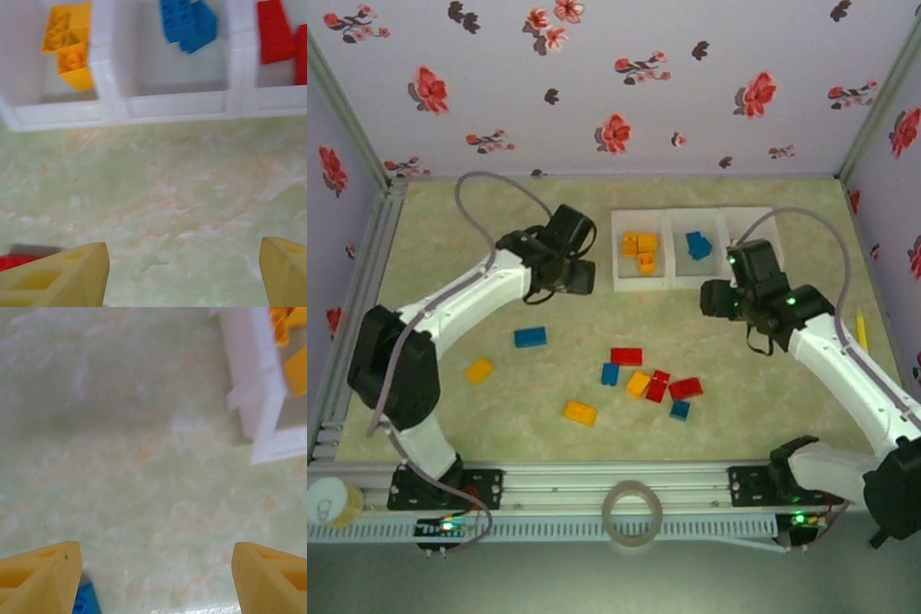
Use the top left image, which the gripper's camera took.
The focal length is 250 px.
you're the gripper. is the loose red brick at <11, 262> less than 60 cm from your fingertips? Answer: Yes
